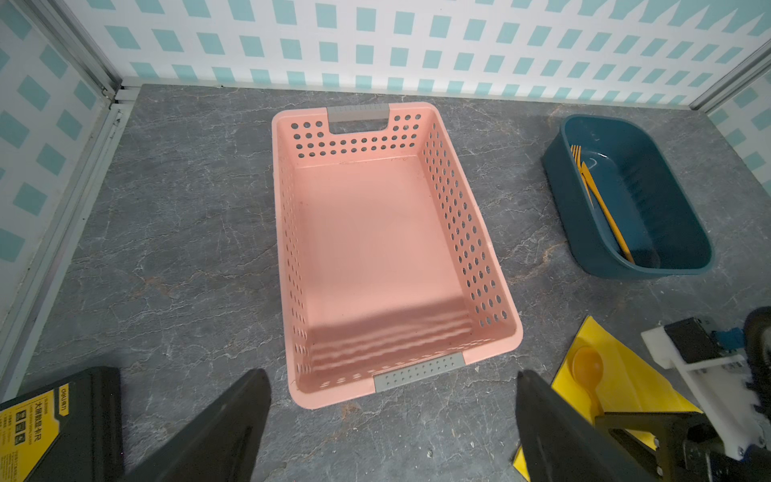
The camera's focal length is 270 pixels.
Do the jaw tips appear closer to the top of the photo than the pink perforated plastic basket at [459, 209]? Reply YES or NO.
NO.
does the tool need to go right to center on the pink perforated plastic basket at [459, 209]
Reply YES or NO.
YES
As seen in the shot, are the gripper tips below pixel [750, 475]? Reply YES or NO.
NO.
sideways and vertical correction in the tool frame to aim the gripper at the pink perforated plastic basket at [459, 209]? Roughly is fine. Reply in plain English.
To center the pink perforated plastic basket at [459, 209] on the tool axis, the gripper moves 9 centimetres right and 4 centimetres down.
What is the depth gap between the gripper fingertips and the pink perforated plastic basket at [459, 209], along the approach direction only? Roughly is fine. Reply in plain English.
Depth-wise, along the approach, the pink perforated plastic basket at [459, 209] lies in front of the fingers by 25 centimetres.
